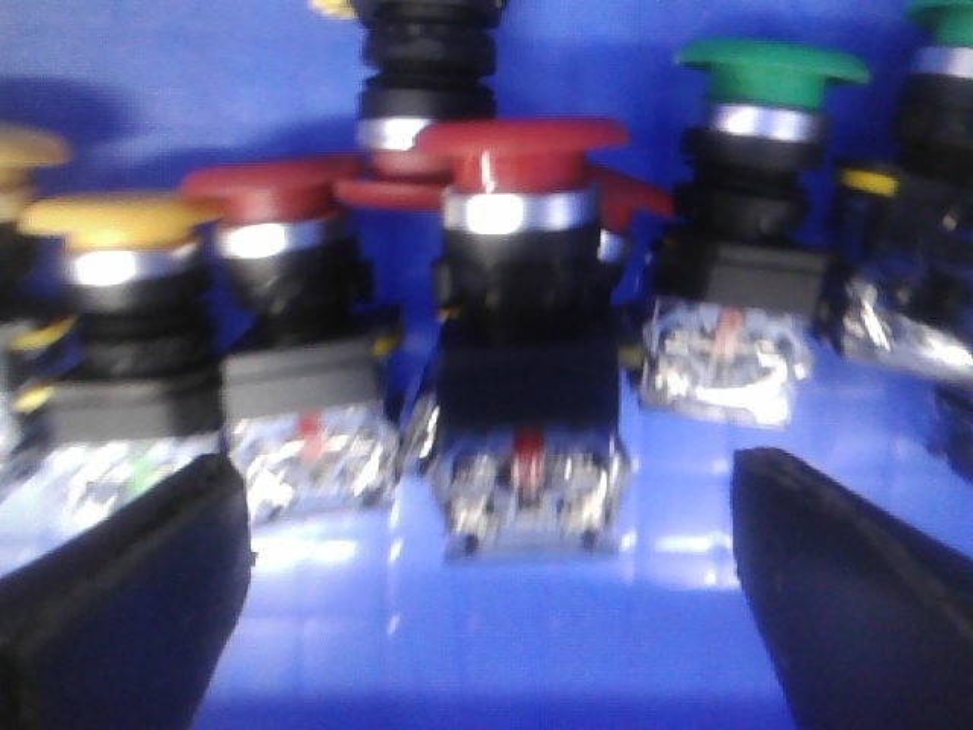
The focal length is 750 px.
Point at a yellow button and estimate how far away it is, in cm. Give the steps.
Position in the image: (113, 221)
Endpoints: (18, 225), (218, 218)
Apparent size = √((218 - 18)² + (225 - 218)²) = 200 px
Actual size ≈ 3.8 cm
Distance = focal length · actual size / apparent size = 750 · 3.8 / 200 = 14.2 cm
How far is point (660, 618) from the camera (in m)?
0.19
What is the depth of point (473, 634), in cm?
19.9
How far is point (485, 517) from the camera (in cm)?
13.5
